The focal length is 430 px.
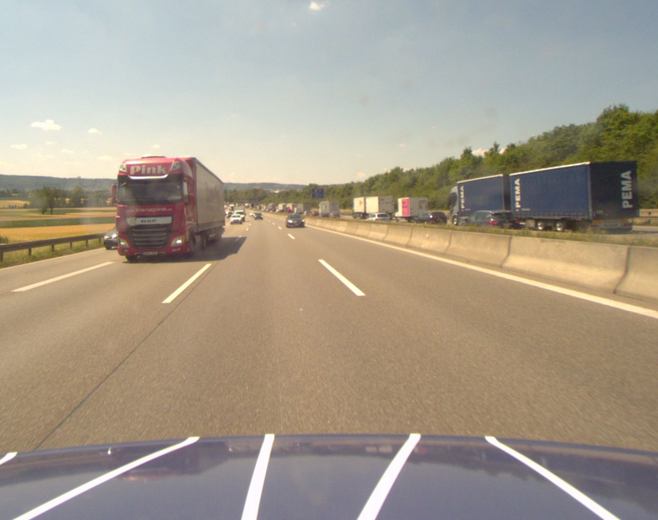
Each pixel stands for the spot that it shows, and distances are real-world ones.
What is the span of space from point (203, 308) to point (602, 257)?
725 centimetres

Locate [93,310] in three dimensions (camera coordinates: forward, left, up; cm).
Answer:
(759, 443, -94)

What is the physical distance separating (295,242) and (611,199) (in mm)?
17150

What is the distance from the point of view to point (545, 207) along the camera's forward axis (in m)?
29.4

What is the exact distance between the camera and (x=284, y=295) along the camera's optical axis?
8.75 meters

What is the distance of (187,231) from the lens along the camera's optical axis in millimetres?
15054

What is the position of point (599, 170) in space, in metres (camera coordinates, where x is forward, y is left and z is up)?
(25.09, -14.18, 4.95)

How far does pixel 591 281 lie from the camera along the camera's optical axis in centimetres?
860

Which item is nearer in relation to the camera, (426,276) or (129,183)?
(426,276)

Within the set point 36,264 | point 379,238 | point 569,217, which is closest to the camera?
point 36,264

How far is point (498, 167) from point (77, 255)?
250 feet

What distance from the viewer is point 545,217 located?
97.0 feet

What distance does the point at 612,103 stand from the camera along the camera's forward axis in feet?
235

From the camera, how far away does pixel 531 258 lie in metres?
10.6

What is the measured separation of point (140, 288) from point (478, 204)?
3303 centimetres

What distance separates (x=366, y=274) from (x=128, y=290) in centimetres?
589

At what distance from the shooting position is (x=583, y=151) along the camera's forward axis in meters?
58.9

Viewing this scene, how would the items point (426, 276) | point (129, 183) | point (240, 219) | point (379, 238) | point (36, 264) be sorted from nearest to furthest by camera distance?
point (426, 276) → point (129, 183) → point (36, 264) → point (379, 238) → point (240, 219)

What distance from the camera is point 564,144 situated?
6603 centimetres

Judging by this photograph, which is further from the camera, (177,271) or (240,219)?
(240,219)

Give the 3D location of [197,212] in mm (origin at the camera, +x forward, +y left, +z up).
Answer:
(17224, 5604, 1976)

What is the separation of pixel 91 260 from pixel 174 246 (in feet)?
15.1
